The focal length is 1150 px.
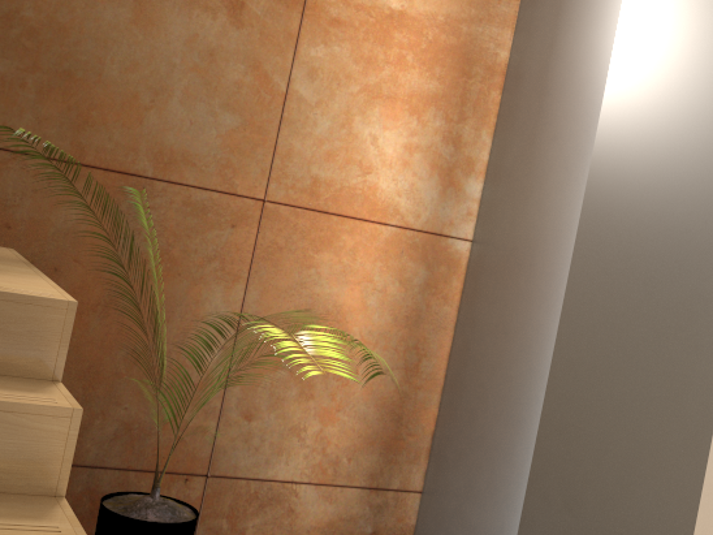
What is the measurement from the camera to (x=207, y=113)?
3693 millimetres

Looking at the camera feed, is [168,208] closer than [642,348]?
No

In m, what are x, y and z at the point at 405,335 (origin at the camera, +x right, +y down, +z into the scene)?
(0.17, 0.24, 4.09)

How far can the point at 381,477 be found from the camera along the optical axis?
13.5ft

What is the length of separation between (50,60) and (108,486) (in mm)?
1336

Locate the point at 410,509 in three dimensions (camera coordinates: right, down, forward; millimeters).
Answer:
(195, 860, 4193)

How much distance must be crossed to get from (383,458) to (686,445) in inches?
55.2

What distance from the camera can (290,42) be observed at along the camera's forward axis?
3774 millimetres

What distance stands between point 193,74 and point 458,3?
1.00 metres

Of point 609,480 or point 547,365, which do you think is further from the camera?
point 547,365

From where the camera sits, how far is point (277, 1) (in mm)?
3738

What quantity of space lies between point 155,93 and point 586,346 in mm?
1534

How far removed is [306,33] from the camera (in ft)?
12.4

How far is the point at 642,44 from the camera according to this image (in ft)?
10.6

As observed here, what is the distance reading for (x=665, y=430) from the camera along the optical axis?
3011mm

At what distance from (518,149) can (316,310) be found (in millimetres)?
888

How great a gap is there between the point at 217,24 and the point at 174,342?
1029 millimetres

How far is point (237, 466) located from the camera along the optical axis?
3901 mm

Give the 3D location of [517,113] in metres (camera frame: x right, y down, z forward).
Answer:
(0.56, -0.54, 4.00)

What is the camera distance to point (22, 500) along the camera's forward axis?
91.6 inches

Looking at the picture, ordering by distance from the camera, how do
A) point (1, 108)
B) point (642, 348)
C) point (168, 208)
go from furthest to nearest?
point (168, 208), point (1, 108), point (642, 348)

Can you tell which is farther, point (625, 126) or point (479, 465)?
point (479, 465)

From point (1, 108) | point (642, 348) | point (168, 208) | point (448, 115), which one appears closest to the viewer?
point (642, 348)
